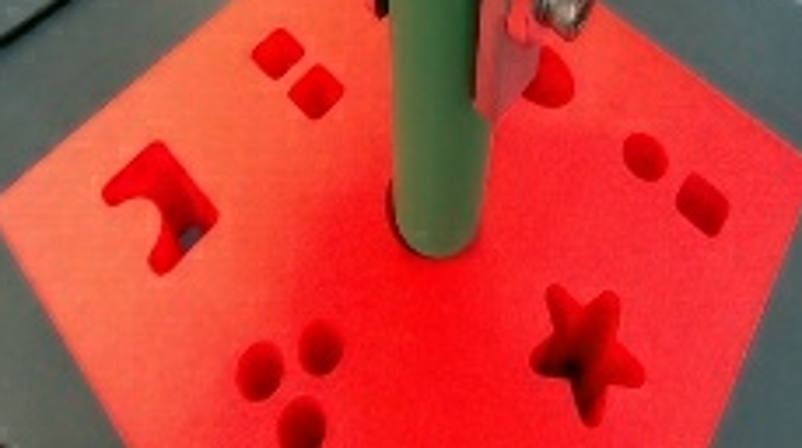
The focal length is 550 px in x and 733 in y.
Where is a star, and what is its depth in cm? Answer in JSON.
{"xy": [583, 351], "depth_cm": 20.8}
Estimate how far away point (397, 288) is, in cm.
18.9
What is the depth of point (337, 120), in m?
0.220
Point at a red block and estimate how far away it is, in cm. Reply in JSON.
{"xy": [306, 397], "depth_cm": 17.2}
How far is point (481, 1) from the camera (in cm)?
12.0
